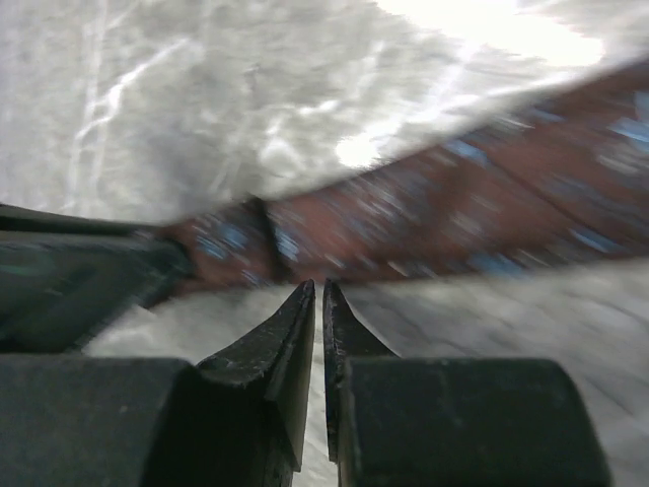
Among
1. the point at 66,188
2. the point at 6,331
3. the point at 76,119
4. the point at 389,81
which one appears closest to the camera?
the point at 389,81

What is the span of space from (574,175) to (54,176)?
374 millimetres

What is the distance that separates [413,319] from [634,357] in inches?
2.46

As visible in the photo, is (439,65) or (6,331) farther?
(6,331)

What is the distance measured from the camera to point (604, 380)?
4.16 inches

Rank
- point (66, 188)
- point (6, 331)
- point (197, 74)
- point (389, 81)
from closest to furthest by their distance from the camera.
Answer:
1. point (389, 81)
2. point (6, 331)
3. point (197, 74)
4. point (66, 188)

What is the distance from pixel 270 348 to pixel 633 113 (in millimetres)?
95

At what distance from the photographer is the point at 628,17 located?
8.7 centimetres

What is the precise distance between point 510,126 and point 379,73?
45 mm

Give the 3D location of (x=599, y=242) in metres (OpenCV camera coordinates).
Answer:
(0.066, 0.000, 0.097)

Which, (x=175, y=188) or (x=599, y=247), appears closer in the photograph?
(x=599, y=247)

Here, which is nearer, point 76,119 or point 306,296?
point 306,296

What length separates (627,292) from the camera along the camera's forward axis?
0.322 feet

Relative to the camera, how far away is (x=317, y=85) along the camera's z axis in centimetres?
14.2

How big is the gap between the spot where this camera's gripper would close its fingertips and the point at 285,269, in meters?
0.017

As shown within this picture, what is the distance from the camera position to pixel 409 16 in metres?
0.116

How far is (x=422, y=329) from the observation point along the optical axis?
5.44 inches

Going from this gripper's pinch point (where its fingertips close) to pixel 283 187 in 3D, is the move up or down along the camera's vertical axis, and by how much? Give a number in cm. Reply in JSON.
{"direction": "up", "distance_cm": 4.1}

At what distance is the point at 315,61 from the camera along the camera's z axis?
0.459 feet

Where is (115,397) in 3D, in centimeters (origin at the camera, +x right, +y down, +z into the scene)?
(-1.7, 1.2, 3.1)

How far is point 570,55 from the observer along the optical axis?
0.094 metres

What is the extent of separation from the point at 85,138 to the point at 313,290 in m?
0.230

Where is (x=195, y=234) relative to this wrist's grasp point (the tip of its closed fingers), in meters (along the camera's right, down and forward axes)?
(-0.049, -0.021, 0.008)

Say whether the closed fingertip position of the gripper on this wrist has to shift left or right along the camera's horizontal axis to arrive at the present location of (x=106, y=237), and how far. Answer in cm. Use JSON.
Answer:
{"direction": "left", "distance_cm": 8.4}

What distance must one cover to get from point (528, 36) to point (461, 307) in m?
0.078

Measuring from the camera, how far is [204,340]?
0.768ft

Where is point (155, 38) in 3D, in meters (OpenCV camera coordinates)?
(-0.088, -0.101, 0.196)
